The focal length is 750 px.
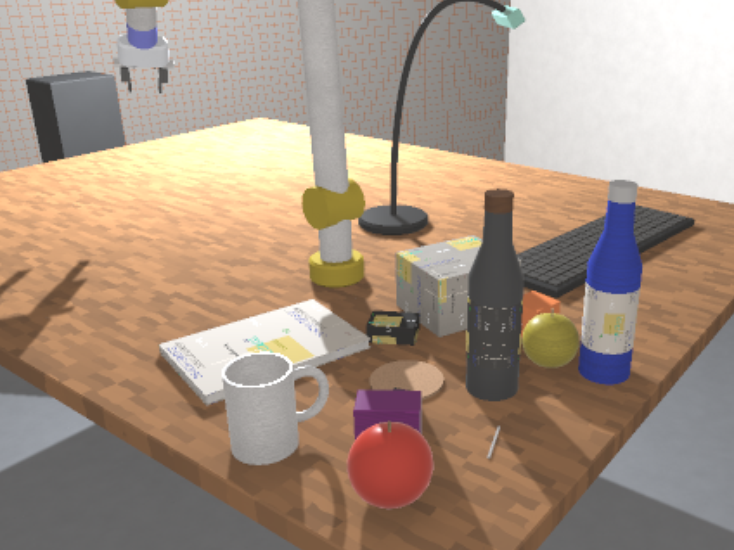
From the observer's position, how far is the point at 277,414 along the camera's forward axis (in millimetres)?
727

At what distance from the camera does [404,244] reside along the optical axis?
127.5 centimetres

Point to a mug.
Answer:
(267, 405)

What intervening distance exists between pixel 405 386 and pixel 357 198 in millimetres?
346

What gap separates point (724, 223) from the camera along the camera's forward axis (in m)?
1.323

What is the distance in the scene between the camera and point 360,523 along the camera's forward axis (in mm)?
659

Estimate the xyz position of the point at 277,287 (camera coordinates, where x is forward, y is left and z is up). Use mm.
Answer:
(1127, 130, -19)

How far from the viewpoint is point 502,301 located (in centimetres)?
77.5

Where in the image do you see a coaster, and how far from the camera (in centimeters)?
(407, 377), 87.0 centimeters

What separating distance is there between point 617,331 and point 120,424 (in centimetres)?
54.9

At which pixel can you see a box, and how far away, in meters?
[393,327], 0.943 meters

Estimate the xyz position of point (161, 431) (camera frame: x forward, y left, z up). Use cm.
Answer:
(80.2, 21.0, -16.2)

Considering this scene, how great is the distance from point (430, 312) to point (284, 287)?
256 mm

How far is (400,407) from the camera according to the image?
72.6 cm

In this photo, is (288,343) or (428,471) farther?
(288,343)

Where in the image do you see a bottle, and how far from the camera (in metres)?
[611, 293], 0.799 metres

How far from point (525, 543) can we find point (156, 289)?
0.703 m

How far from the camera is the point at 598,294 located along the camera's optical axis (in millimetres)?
809

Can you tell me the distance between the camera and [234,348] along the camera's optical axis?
933 millimetres
